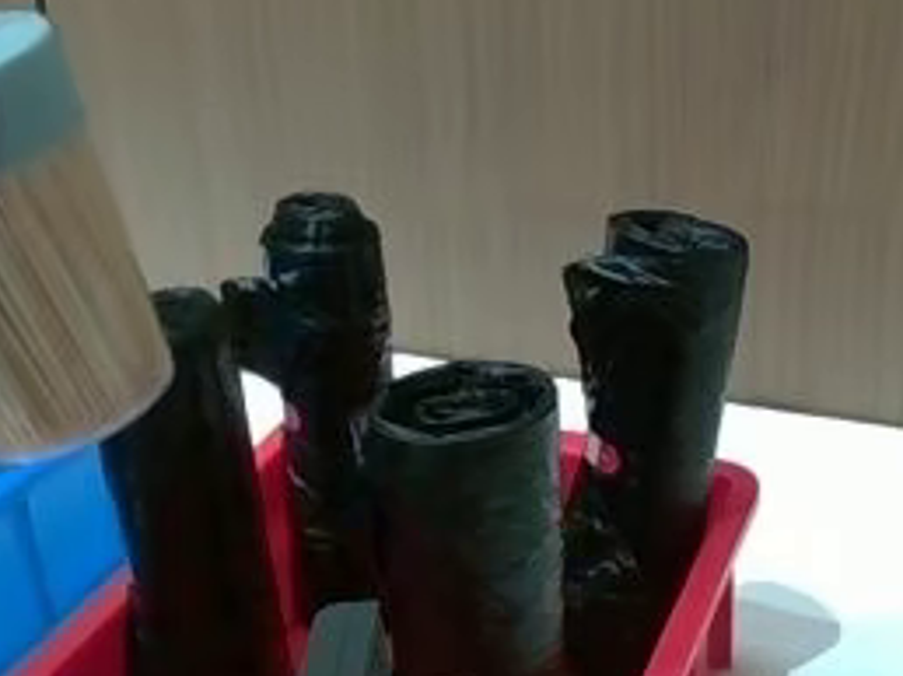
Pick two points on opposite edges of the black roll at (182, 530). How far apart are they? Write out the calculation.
True size ≈ 3.8 cm
Edges: (123, 536), (263, 523)
Apparent size = √((263 − 123)² + (536 − 523)²) = 141 px
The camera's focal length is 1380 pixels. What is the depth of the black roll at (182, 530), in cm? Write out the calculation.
Distance = focal length × true size ÷ apparent size = 1380 × 3.8 ÷ 141 = 37.2 cm
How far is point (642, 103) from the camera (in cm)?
62.2
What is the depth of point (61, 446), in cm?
28.0
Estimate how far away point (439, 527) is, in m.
0.328
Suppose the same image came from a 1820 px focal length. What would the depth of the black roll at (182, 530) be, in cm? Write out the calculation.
Distance = focal length × true size ÷ apparent size = 1820 × 3.8 ÷ 141 = 49.0 cm
